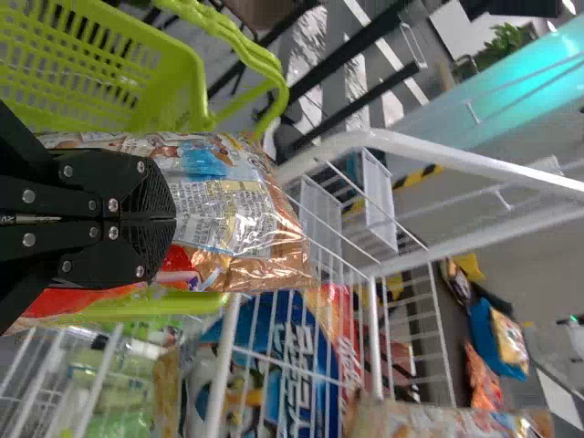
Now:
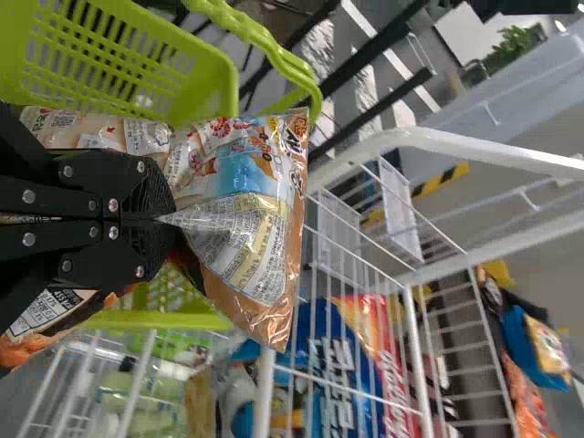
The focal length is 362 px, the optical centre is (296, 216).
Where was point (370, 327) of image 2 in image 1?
[332, 314]
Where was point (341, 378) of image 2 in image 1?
[299, 361]
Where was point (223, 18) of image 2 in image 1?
[190, 14]
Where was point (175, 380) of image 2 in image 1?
[146, 359]
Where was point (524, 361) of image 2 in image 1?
[486, 352]
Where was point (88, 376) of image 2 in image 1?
[61, 352]
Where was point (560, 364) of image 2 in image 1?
[519, 355]
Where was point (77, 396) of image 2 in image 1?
[48, 371]
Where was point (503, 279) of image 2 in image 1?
[473, 273]
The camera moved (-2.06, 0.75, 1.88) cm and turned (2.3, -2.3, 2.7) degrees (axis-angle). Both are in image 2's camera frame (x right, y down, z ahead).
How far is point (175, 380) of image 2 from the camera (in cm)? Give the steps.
In image 1: (146, 359)
Lens distortion: small
Corrected for the turn = (146, 359) rotated by (-2.3, 2.3, -2.7) degrees = (168, 380)
Shift in x = 168 - 175 = -7 px, too small to triangulate
Depth ~ 71.9 cm
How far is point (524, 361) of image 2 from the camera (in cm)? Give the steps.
In image 1: (486, 352)
Lens distortion: small
Corrected for the turn = (486, 352) rotated by (-2.3, 2.3, -2.7) degrees = (515, 362)
Shift in x = 515 - 524 = -9 px, too small to triangulate
Depth ~ 120.0 cm
